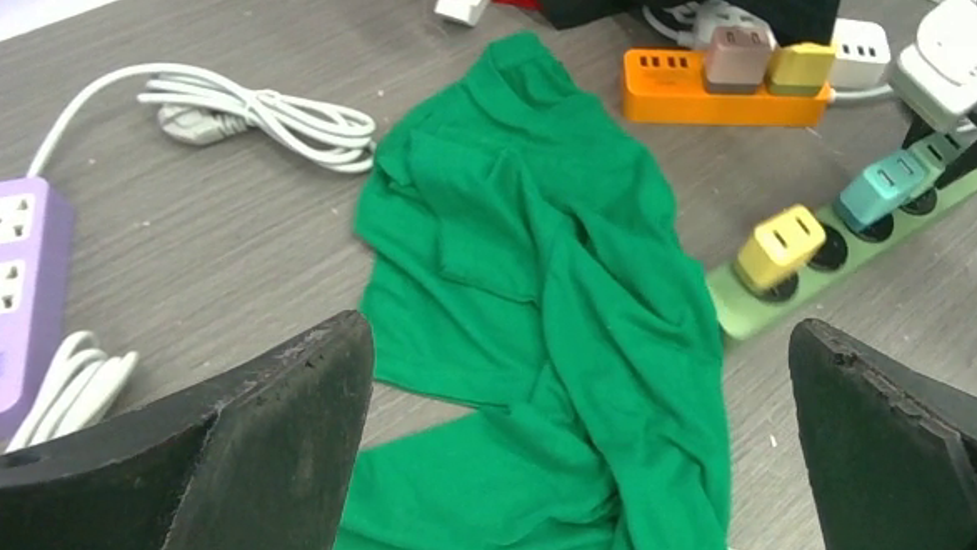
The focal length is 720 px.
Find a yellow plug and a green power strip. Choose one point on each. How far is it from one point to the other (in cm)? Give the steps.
Yellow plug: pixel (789, 237), depth ≈ 41.0 cm
Green power strip: pixel (749, 312), depth ≈ 44.3 cm
Difference in the image plane ≈ 4.9 cm
Depth difference = 44.3 - 41.0 = 3.3 cm
Straight-line distance = √(difference in the image plane² + depth difference²) = √(4.9² + 3.3²) = 5.9 cm
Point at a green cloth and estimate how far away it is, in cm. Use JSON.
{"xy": [534, 524], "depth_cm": 38.0}
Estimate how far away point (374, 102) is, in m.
0.545
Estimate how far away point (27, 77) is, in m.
0.530
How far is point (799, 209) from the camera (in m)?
0.420
